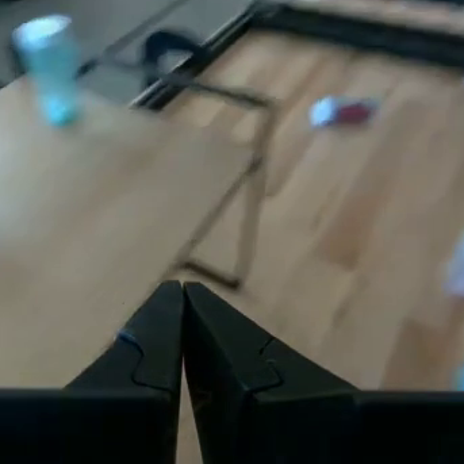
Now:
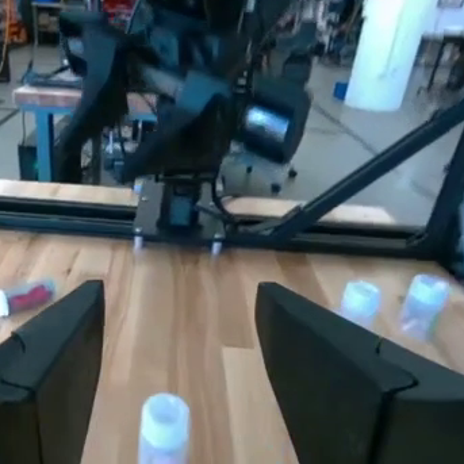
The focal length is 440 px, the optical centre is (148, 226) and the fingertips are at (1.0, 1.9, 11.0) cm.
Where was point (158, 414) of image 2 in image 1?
out of view
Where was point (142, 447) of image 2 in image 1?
[454, 274]
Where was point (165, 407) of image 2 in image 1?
out of view
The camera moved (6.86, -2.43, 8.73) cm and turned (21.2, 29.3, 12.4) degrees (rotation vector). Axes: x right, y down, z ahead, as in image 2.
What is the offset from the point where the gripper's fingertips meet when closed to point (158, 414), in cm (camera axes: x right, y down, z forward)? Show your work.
In image 1: out of view, so can't triangulate
Depth by eye ≈ 28.8 cm
Right of the camera = (x − centre x) × depth ÷ focal length = (158 − 148) × 28.8 ÷ 440 = 0.7 cm
Down from the camera = (y − centre y) × depth ÷ focal length = (414 − 226) × 28.8 ÷ 440 = 12.3 cm
From the fingertips = (right, down, depth) − fingertips = (0.7, 12.3, 28.8) − (1.0, 1.9, 11.0) = (-0.3, 10.4, 17.8) cm
Between the fingers? no
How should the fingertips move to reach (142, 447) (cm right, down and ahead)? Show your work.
In image 1: (454, 274)
Lens distortion: small
Corrected for the turn = (454, 274) rotated by (-21.2, -29.3, -12.4) degrees = (221, 389)
Disparity in x = 221 − 142 = 79 px
Pixels from centre = 221 − 148 = 73 px
Depth = (focal length × move right − pixels from centre × move ahead) ÷ disparity = (440 × 6.86 − 73 × 8.73) ÷ 79 = (3018.4 − 637.29) ÷ 79 = 2381.11 ÷ 79 = 30.1 cm
Right of the camera = (x − centre x) × depth ÷ focal length = (142 − 148) × 30.1 ÷ 440 = -0.4 cm
Down from the camera = (y − centre y) × depth ÷ focal length = (447 − 226) × 30.1 ÷ 440 = 15.1 cm
From the fingertips = (right, down, depth) − fingertips = (-0.4, 15.1, 30.1) − (1.0, 1.9, 11.0) = (-1.4, 13.2, 19.1) cm
Between the fingers? no
